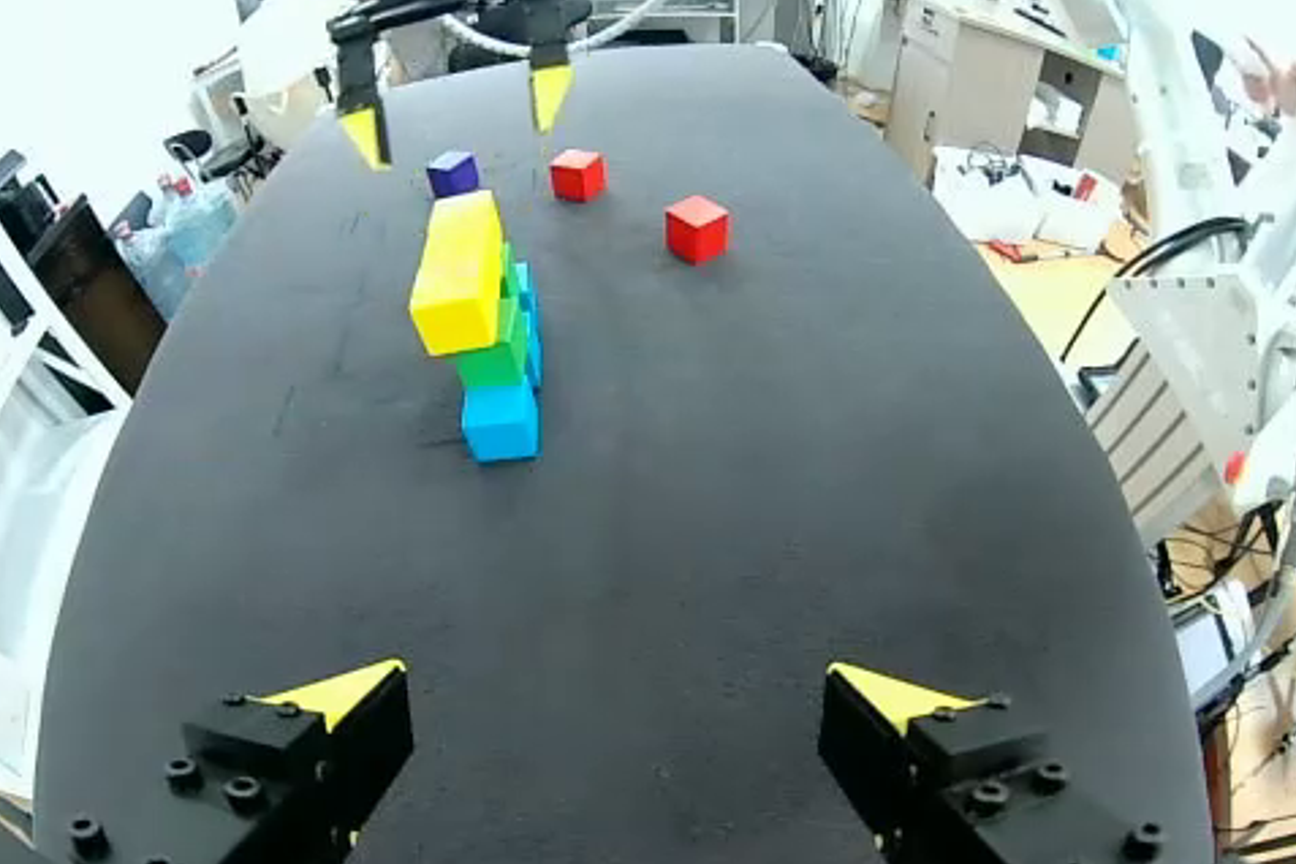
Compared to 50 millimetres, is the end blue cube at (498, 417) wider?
Nope
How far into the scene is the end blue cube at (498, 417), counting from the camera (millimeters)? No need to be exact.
261 millimetres
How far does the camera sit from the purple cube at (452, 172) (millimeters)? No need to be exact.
414 millimetres
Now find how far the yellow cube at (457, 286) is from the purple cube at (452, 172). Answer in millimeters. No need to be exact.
258 millimetres
